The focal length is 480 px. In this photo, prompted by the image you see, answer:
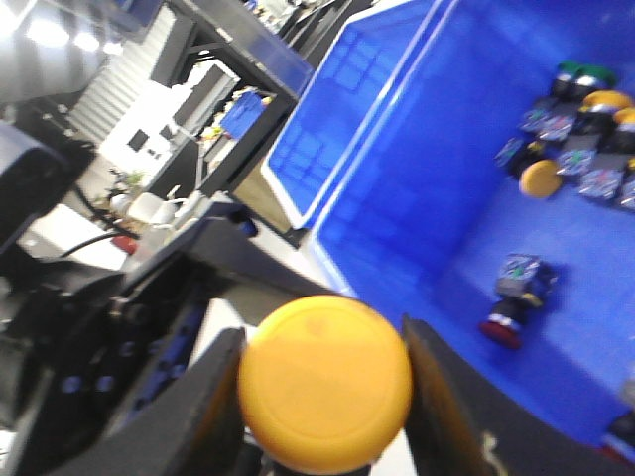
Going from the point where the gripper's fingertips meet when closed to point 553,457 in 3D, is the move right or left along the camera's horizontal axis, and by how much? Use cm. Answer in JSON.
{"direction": "right", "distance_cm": 2.9}

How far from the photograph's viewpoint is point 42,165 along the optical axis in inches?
7.22

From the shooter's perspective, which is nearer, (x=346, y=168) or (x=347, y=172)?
(x=347, y=172)

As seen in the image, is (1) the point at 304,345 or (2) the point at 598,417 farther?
(2) the point at 598,417

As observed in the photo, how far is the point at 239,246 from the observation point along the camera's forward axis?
17.5 cm

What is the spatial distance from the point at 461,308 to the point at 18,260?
43.3cm

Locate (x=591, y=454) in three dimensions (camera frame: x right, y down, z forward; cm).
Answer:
(3.6, 3.0, 6.4)

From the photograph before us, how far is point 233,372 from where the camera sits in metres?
0.098

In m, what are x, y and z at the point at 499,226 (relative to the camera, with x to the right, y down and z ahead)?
(0.193, -0.001, 0.527)

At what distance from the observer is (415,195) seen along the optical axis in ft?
1.737

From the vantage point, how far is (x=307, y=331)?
100 mm

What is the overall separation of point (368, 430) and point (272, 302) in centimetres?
9.2

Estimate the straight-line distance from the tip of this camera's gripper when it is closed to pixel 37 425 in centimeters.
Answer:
10.0

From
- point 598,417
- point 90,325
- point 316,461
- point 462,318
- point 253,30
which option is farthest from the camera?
point 253,30

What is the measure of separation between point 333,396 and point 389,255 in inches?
17.95

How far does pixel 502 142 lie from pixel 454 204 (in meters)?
0.085

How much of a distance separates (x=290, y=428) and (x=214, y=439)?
0.57 inches

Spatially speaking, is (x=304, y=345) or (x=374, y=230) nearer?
(x=304, y=345)

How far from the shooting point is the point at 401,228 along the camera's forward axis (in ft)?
1.763

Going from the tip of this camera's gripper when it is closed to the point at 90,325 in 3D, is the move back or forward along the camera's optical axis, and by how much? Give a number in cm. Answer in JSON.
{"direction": "forward", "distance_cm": 5.4}

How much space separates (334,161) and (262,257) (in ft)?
2.709

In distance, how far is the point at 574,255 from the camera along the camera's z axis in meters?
0.430

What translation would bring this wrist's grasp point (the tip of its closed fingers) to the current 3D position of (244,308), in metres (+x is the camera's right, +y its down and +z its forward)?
(-0.032, 0.002, 0.082)

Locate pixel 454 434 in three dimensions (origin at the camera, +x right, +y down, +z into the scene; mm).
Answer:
(21, 33, 78)

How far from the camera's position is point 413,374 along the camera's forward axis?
0.102 meters

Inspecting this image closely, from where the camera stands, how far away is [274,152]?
3.172 feet

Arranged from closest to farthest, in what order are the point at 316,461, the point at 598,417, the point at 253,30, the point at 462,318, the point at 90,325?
the point at 316,461 < the point at 90,325 < the point at 598,417 < the point at 462,318 < the point at 253,30
